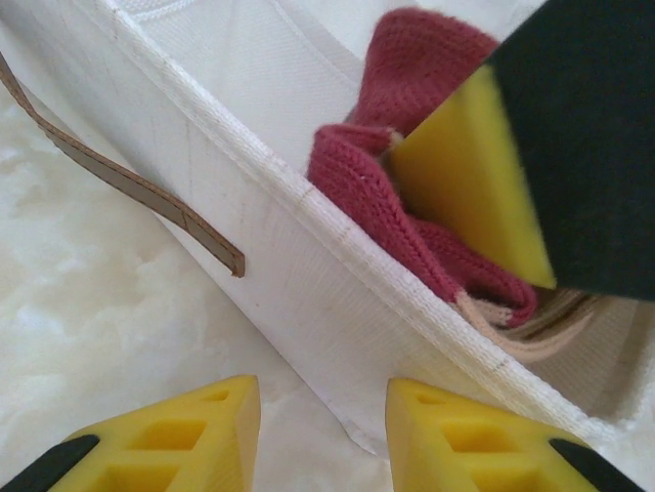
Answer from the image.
The camera sees the spot at pixel <39, 106> at a depth of 7 inches.
The camera depth at the spot at pixel <213, 401> is 3 inches.
From the viewpoint of this photo, the spot at pixel <491, 421> is 3 inches away.
From the lens, the spot at pixel <52, 169> is about 7 inches away.
Measured in 3D, the distance from the spot at pixel <92, 251> to the spot at pixel <491, 421> is 6 inches.
The Euclidean distance from the spot at pixel <39, 106> to the spot at pixel <548, 451> measures 9 inches.
Of the spot at pixel <548, 451> and the spot at pixel <92, 251>, the more remote from the camera is the spot at pixel <92, 251>.
